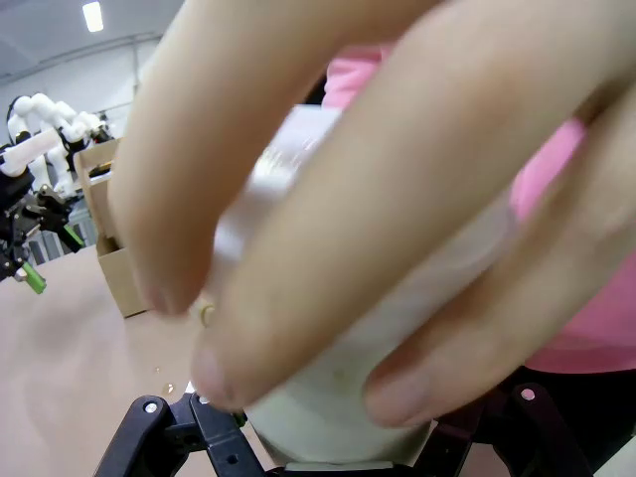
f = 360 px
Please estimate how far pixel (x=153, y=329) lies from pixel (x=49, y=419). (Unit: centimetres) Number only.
17
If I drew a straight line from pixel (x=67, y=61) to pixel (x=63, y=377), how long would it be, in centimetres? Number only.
644
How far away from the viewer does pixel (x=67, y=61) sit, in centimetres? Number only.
436
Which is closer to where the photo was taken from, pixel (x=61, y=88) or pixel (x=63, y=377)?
pixel (x=63, y=377)
